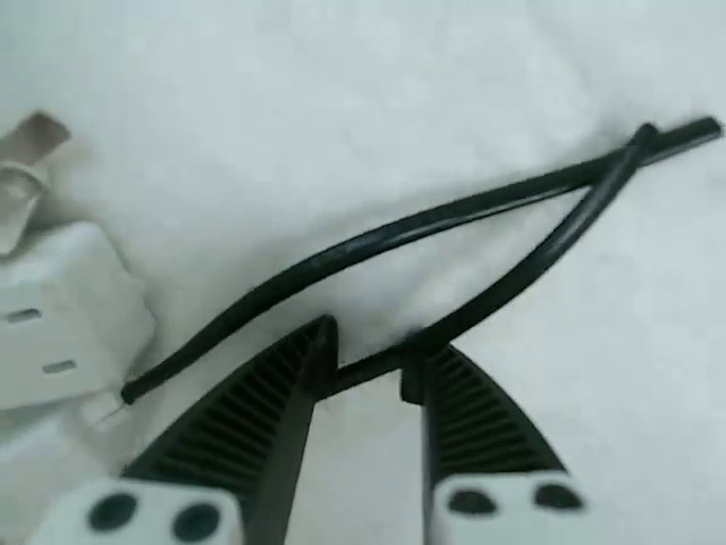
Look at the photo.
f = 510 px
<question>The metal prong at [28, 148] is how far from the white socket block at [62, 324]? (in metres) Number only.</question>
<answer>0.039</answer>
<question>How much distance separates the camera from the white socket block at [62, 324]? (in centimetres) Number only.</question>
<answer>11.8</answer>
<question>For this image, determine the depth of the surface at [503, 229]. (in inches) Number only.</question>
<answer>4.8</answer>
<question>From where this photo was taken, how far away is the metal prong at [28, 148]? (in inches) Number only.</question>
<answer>4.4</answer>
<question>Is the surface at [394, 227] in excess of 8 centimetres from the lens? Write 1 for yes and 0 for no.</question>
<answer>1</answer>
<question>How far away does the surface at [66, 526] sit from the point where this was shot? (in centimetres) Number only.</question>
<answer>6.8</answer>
